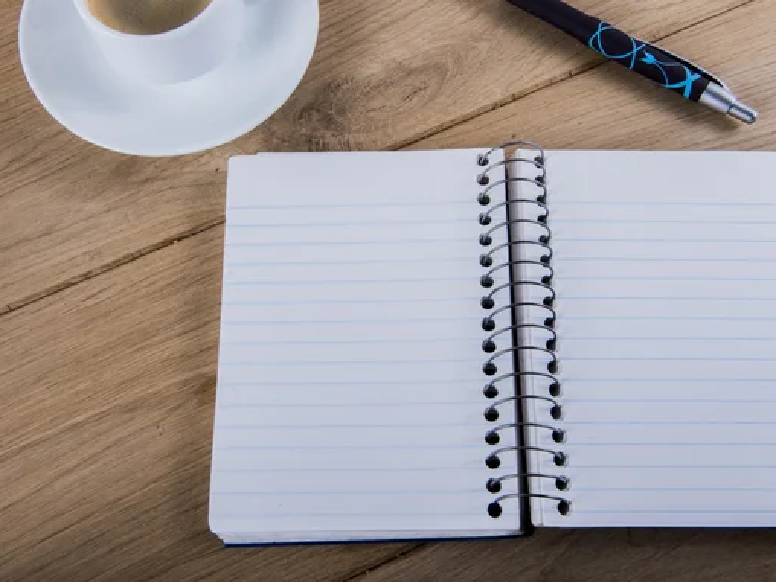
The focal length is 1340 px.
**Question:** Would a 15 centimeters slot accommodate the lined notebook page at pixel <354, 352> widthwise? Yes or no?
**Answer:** yes

